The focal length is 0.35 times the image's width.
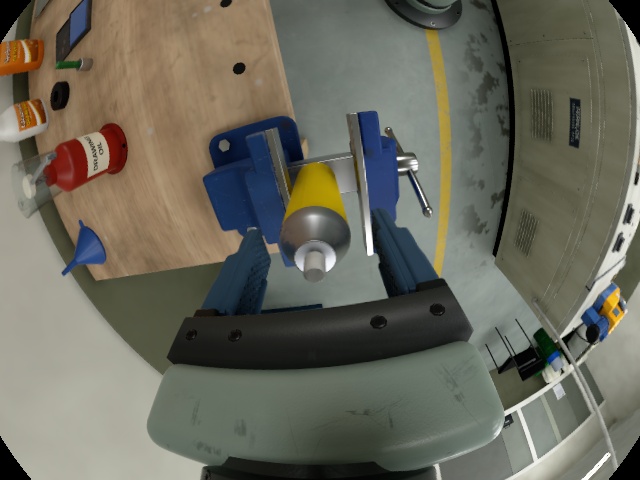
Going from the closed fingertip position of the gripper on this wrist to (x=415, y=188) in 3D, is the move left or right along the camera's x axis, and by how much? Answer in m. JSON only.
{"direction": "right", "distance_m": 0.110}

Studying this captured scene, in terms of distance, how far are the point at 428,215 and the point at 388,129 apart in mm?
153

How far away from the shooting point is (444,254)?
4.842 ft

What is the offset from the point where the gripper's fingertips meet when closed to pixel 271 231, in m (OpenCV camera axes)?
(-0.047, -0.006, 0.067)

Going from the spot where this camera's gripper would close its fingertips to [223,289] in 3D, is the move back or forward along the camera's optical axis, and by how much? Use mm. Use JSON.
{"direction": "back", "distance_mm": 56}

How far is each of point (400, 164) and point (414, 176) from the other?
0.022 m

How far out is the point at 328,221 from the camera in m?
0.128

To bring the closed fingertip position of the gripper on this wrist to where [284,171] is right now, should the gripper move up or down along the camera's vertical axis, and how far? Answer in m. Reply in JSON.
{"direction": "up", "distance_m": 0.059}

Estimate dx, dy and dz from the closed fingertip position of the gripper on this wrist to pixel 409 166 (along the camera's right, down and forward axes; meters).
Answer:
(0.109, -0.086, 0.095)

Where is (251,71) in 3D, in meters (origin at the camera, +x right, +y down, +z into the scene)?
(-0.092, -0.225, 0.234)

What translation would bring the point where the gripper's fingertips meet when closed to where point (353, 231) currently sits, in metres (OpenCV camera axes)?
(0.206, -0.049, 1.219)

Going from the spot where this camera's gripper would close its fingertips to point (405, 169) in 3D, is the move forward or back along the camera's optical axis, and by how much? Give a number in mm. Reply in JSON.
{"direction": "forward", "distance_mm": 97}

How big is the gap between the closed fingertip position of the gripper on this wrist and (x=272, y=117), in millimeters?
211

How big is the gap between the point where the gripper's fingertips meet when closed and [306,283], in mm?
1472

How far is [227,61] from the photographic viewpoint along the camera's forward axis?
22.3cm

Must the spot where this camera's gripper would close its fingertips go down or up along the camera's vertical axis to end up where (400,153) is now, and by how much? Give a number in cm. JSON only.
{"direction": "up", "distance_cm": 10.4}

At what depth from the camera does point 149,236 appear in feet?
1.195

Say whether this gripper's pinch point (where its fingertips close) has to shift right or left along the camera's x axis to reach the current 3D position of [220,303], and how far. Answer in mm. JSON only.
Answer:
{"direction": "left", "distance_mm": 42}

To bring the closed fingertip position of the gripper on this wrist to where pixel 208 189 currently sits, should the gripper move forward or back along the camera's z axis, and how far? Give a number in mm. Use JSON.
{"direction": "forward", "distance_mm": 97}
